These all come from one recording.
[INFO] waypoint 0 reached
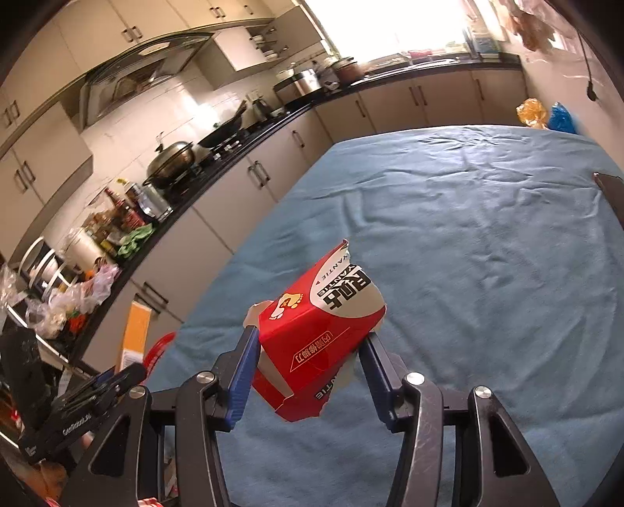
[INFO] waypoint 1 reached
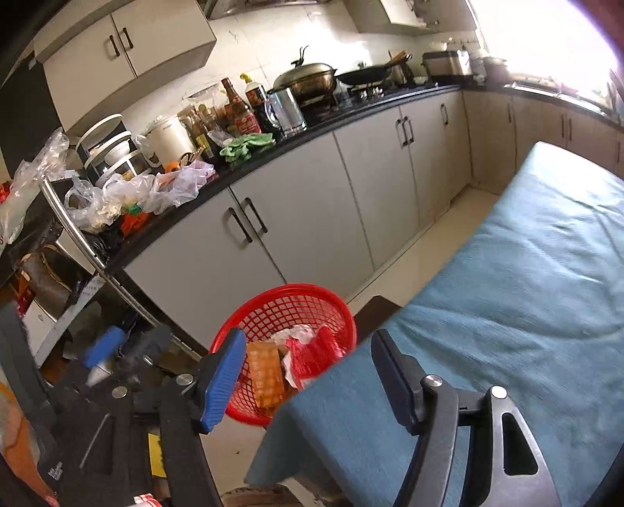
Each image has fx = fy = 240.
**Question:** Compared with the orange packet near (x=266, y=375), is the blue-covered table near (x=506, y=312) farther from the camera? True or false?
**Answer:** false

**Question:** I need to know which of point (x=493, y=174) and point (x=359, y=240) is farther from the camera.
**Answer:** point (x=493, y=174)

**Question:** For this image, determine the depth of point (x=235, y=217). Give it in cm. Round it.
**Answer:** 66 cm

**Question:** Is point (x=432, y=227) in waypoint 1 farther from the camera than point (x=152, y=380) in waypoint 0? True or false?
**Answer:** true

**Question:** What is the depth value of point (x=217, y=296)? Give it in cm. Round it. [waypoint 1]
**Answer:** 74 cm

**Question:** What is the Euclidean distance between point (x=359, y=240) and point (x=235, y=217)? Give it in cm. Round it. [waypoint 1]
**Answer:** 54 cm

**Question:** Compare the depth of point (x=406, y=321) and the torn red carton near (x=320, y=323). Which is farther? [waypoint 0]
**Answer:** point (x=406, y=321)

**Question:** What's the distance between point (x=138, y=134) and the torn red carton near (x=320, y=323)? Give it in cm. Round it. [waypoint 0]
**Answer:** 163 cm

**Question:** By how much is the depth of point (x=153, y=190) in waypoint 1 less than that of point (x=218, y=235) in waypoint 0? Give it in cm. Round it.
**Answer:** 50 cm

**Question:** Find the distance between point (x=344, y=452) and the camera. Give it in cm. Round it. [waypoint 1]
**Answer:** 12 cm

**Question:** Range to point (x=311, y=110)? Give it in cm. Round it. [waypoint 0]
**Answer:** 139 cm

